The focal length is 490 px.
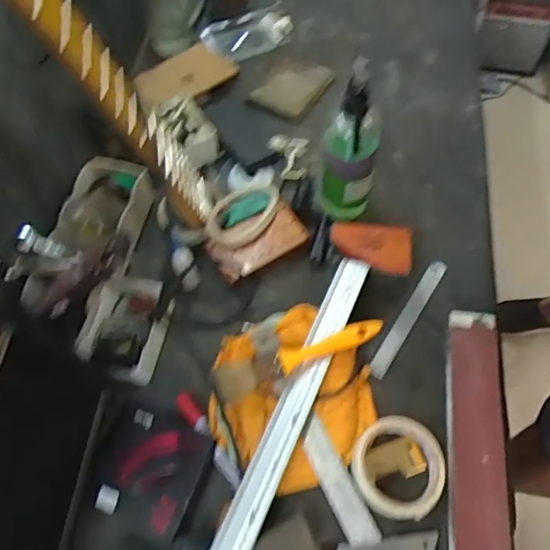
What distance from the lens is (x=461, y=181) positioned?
692 mm

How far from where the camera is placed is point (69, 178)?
0.649 meters

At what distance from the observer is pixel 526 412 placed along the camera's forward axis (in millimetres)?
1341

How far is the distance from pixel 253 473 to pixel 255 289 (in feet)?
0.753

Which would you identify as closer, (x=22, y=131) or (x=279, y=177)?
(x=22, y=131)

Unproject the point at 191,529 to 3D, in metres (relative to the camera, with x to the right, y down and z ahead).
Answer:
(-0.084, 0.257, 0.491)

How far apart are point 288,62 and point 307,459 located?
25.60 inches

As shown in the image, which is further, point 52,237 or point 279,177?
point 279,177

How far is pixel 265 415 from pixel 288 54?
24.58 inches

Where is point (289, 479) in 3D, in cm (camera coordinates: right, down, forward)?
(1.5, 21.6, 51.5)

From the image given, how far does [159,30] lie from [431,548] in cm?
85.9

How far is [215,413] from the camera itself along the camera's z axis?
0.531 meters

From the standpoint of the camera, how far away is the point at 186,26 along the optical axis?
899 millimetres

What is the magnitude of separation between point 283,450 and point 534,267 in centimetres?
126.5

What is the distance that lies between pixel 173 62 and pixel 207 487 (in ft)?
2.161

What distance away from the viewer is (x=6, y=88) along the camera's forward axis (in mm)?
596

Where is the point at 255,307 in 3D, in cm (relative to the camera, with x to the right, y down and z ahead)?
(-2.5, 4.2, 61.7)

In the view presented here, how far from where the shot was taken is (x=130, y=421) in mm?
558

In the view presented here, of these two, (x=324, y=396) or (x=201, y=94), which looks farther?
(x=201, y=94)

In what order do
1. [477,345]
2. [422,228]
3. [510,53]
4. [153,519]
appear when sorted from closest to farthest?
[153,519]
[477,345]
[422,228]
[510,53]

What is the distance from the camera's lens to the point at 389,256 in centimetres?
58.2

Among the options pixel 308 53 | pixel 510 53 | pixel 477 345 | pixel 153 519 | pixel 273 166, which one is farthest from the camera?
pixel 510 53

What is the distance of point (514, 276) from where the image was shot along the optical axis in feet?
4.885
